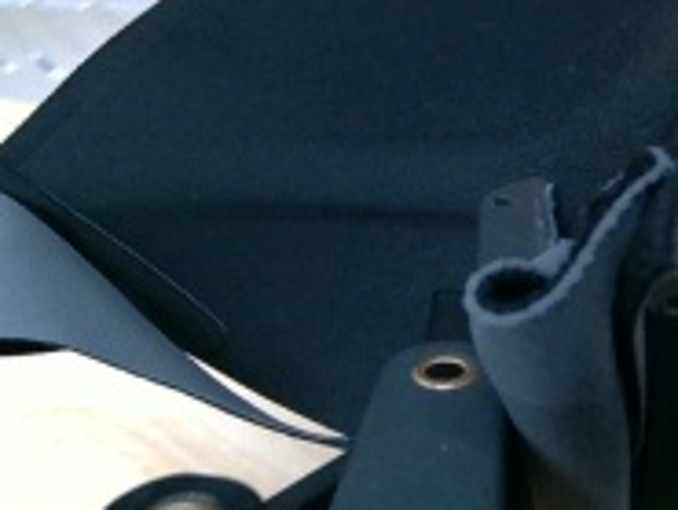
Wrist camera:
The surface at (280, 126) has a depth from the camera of 8 inches.
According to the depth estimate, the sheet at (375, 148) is 8 inches from the camera.
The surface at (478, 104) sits 8 inches from the camera.
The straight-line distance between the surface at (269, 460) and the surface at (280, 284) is 2 inches.
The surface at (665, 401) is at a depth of 3 inches.
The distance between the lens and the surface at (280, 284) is 8 inches.
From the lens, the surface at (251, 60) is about 9 inches away.
